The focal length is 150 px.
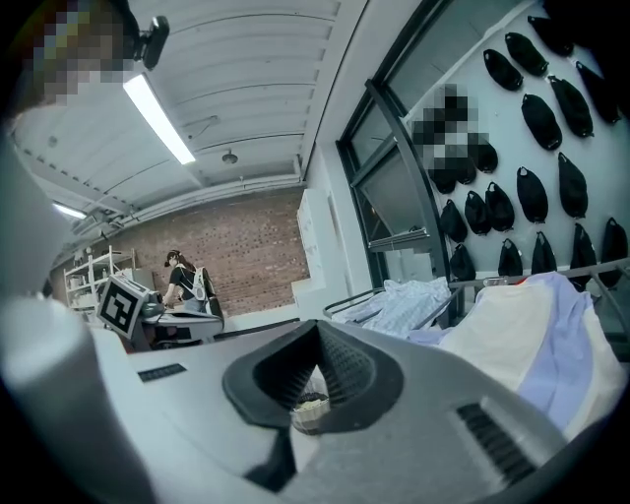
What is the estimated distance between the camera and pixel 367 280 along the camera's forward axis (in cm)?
170.8

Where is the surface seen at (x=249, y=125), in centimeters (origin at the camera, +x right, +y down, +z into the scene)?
(-84.6, -155.2, 148.8)

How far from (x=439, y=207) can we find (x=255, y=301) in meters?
2.808

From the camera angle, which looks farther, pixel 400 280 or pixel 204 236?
pixel 204 236

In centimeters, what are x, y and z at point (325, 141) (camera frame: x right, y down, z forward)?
(13.4, -145.2, 178.7)

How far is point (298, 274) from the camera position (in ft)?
8.723

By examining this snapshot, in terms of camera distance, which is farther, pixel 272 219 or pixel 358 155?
pixel 272 219

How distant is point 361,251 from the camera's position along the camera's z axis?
1725 millimetres

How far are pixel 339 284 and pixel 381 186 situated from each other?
3.921 ft

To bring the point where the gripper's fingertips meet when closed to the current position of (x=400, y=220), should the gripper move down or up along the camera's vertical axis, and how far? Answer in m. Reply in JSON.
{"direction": "up", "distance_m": 0.338}

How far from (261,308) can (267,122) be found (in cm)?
289.0

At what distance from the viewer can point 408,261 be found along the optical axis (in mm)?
1406

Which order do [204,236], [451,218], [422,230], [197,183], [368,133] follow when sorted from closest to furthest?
[451,218] < [422,230] < [368,133] < [197,183] < [204,236]

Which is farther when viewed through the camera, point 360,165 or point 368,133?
point 360,165

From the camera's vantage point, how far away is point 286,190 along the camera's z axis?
109.15 inches

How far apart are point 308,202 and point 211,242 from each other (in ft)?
6.557

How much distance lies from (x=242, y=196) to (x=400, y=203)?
261.1cm

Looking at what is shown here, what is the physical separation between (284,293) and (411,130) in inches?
109.27

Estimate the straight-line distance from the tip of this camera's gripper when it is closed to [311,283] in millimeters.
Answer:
2025

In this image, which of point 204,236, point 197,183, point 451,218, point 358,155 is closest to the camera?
point 451,218

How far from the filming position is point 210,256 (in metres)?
2.339

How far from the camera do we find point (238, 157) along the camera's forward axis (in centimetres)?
202.9

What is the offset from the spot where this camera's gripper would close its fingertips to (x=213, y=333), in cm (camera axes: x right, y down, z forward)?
(-14.6, 7.7, 7.0)

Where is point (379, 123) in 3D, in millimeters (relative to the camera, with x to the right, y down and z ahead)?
(664, -1280, 1204)

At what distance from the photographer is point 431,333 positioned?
0.896 ft

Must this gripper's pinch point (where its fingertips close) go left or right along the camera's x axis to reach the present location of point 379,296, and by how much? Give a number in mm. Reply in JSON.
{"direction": "right", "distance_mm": 316}

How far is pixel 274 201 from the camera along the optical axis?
8.845ft
